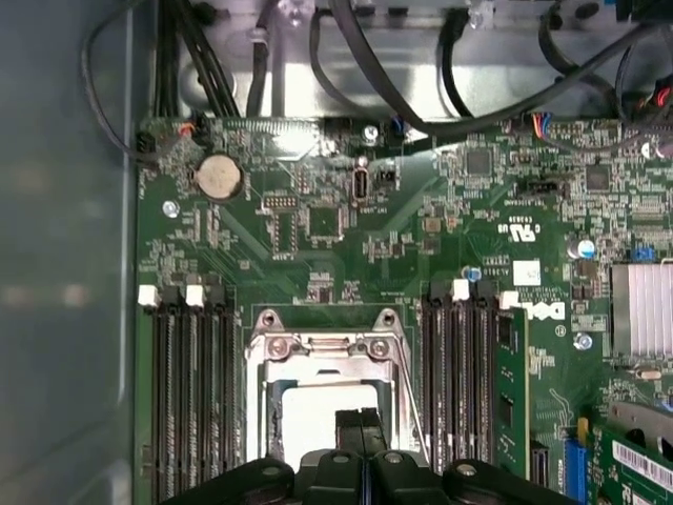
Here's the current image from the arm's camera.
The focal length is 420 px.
- 30 centimetres: is the spot at pixel (573, 395) farther than that from the camera?
- Nope.
- Find the distance between the spot at pixel (262, 216) and the camera. In cm, please. Round it.
- Roughly 20 centimetres.
- Report the depth value at the spot at pixel (150, 469). In cm, please. Round it.
- Roughly 19 centimetres.
- Let me know the depth of the spot at pixel (474, 437). In cm, please. Round it.
- Roughly 19 centimetres.
- Is the spot at pixel (145, 267) less than 40 centimetres away from where the picture was taken?
- Yep.
- In this image, is the spot at pixel (518, 56) over 40 centimetres away from the camera?
- Nope.
- At what distance from the camera does the spot at pixel (218, 338) appear (cm)? Round it.
- Roughly 19 centimetres.
- Please determine how far apart the spot at pixel (145, 267) and the spot at pixel (518, 56) are. In cm, please. Round it.
- Roughly 22 centimetres.
